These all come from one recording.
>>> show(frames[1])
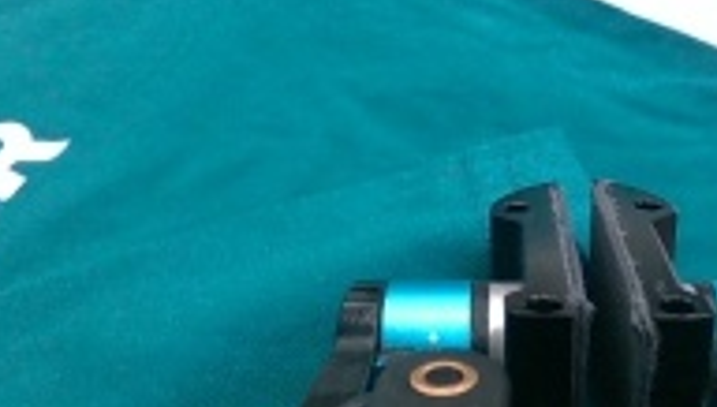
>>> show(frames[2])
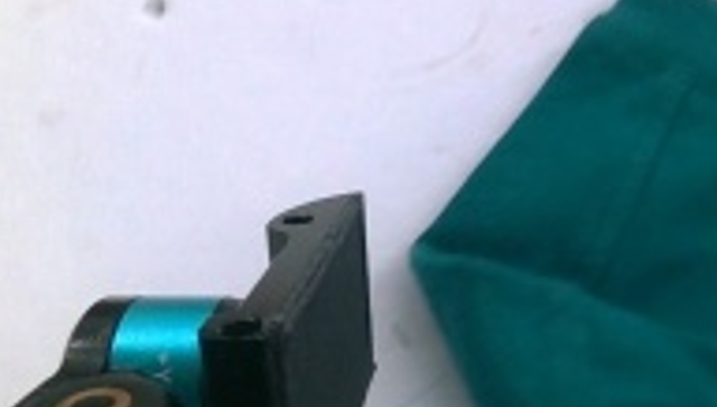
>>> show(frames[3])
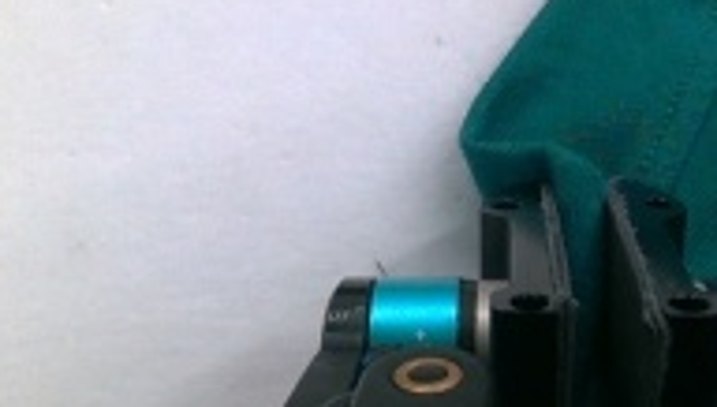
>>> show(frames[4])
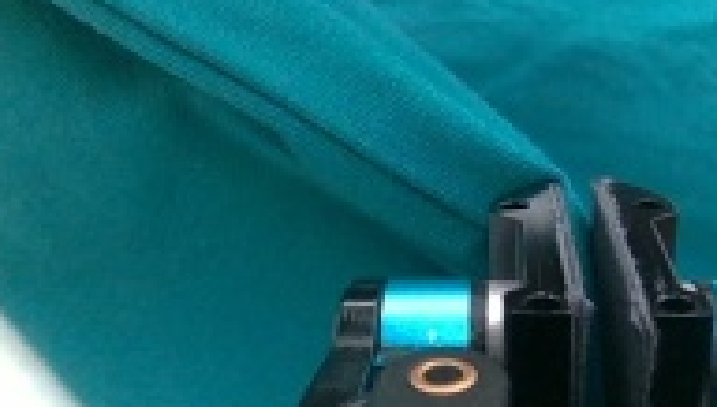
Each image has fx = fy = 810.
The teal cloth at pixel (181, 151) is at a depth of 17cm.
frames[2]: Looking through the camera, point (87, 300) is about 17cm away.
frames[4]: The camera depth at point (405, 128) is 14cm.
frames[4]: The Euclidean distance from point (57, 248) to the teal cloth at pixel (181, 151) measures 3cm.
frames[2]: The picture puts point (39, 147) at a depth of 19cm.
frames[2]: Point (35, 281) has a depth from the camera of 17cm.
